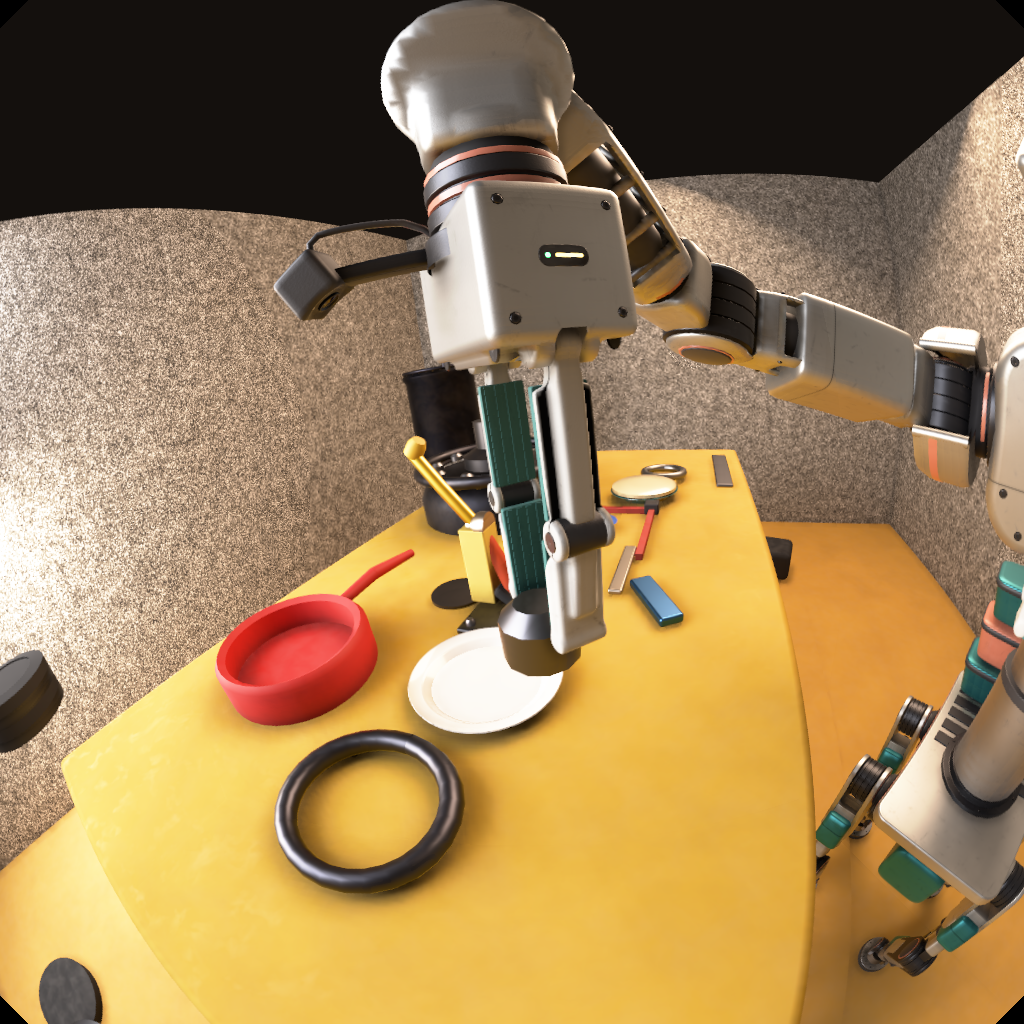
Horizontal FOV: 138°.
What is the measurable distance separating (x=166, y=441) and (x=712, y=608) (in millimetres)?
2075

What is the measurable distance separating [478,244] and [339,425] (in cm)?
258.9

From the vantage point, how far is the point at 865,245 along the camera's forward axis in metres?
1.617

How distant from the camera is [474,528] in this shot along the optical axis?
639 mm

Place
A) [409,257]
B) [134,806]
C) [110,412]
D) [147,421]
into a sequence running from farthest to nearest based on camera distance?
[147,421], [110,412], [134,806], [409,257]

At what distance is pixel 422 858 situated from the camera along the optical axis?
26.8 centimetres

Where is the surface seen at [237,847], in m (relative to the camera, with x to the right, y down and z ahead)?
(-0.284, 0.348, 0.275)

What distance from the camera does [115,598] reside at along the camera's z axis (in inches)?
47.11

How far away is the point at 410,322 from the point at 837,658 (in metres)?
3.406

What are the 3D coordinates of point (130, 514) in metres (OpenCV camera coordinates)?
(-1.609, 0.011, 1.281)

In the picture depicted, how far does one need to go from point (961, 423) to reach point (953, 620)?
6.276 feet

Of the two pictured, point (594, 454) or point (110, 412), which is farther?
point (110, 412)

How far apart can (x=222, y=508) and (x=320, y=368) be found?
1.025 metres

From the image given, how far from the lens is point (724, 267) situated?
0.332m

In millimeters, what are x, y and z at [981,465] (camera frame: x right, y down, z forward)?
(2169, -215, 1079)

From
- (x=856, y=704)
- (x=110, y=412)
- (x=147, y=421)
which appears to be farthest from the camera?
(x=147, y=421)

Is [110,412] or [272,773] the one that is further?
[110,412]

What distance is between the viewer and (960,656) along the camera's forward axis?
1.001 m

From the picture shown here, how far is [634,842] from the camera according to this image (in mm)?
281

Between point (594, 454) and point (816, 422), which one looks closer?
point (594, 454)

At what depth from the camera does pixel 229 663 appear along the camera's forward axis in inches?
20.55

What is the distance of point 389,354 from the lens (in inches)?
110.83

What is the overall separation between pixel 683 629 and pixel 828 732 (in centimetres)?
109.3
